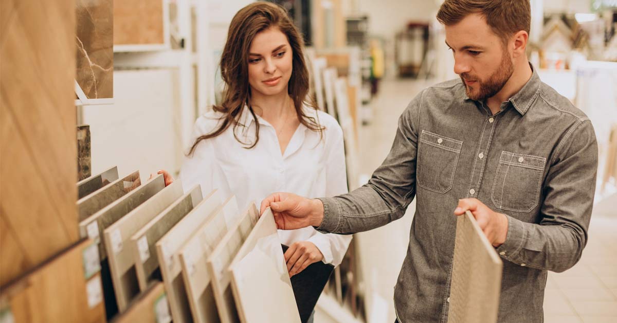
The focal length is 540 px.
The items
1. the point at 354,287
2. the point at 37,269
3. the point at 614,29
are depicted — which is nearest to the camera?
the point at 37,269

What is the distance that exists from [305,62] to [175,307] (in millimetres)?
1397

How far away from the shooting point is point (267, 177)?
1.96m

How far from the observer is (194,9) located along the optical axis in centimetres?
335

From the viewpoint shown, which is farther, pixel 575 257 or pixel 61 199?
pixel 575 257

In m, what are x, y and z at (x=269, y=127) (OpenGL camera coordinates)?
(-0.14, 0.13, -2.02)

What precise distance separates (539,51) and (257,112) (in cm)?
646

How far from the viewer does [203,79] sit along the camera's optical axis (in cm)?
345

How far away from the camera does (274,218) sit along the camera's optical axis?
158 cm

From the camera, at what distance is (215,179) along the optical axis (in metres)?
2.00

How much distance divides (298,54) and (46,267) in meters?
1.51

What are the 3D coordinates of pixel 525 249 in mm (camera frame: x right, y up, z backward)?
(521, -212, -1302)

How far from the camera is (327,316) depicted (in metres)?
3.33

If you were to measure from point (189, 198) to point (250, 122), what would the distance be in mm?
829

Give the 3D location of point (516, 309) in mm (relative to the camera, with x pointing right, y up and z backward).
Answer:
(574, -407, -1491)

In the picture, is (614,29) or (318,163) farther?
(614,29)

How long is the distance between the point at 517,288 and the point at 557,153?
0.39 meters

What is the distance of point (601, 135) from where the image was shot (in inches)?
272

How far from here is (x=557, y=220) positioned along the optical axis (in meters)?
1.35

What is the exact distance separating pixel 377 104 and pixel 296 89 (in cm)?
1321

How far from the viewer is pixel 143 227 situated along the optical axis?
97 cm

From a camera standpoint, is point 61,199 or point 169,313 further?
point 169,313

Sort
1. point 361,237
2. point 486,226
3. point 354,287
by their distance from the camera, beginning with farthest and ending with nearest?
point 361,237 > point 354,287 > point 486,226
